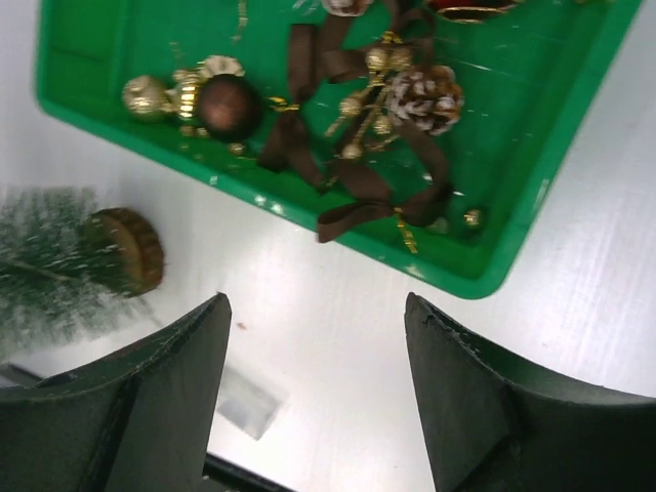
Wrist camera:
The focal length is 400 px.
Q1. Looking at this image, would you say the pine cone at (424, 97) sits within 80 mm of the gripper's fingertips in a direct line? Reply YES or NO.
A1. NO

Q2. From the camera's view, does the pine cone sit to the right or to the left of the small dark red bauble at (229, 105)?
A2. right

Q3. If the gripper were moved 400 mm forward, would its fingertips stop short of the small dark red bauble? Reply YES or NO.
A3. NO

